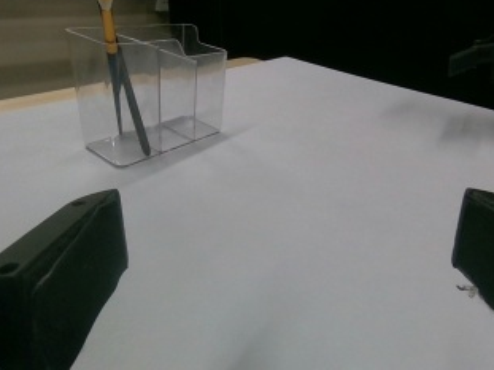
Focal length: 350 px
> Any idea how wide the organizer @ [173, 64] is?
(a) 0.227 meters (b) 0.671 meters (c) 0.132 meters (d) 0.390 meters
(c)
> What's the distance from my viewpoint to the organizer @ [173, 64]?
(a) 1.028 meters (b) 0.287 meters (c) 0.543 meters
(b)
